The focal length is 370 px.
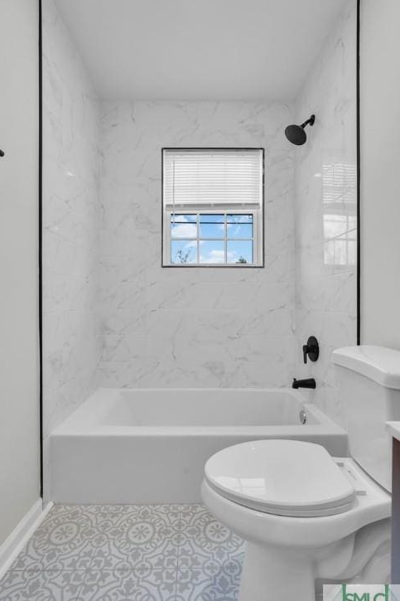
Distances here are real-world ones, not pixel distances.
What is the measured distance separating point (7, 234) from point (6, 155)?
0.31 m

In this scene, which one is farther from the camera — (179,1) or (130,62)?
(130,62)

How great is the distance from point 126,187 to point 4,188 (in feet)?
4.66

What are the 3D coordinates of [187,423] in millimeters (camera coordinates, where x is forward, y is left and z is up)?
(2656, 91, -891)

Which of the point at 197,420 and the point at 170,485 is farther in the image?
the point at 197,420

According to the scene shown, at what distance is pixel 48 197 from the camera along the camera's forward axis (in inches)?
72.9

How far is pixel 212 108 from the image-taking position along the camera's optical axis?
2781 millimetres

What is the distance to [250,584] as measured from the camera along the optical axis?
46.7 inches

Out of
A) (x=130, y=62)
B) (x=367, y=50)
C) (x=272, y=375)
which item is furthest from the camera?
(x=272, y=375)

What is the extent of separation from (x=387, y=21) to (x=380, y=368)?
142cm

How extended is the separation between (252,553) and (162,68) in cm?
266

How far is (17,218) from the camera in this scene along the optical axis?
1.55 metres

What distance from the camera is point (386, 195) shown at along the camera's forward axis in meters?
1.53

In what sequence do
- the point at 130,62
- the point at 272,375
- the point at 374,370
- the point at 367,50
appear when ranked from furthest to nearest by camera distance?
1. the point at 272,375
2. the point at 130,62
3. the point at 367,50
4. the point at 374,370

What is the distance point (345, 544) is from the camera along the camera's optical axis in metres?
1.15

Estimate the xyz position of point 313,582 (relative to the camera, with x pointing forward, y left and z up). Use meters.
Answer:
(1.14, -0.35, -0.88)

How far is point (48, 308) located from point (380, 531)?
1657 mm

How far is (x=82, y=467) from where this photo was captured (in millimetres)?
1840

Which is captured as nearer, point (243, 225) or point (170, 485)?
point (170, 485)

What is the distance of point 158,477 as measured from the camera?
72.8 inches

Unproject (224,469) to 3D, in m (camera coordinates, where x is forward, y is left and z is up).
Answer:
(1.23, -0.08, -0.57)

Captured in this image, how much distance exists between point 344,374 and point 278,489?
532mm

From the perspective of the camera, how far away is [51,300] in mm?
1896
